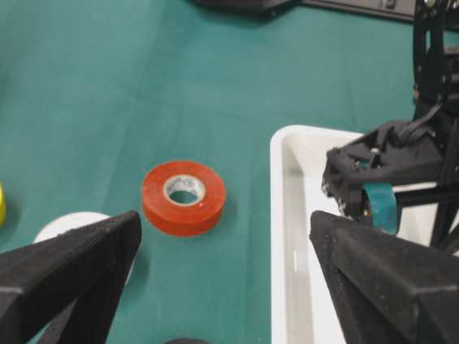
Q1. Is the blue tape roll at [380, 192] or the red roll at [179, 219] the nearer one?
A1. the blue tape roll

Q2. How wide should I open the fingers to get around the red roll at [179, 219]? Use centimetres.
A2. 7.0cm

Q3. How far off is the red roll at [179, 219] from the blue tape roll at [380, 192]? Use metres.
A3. 0.172m

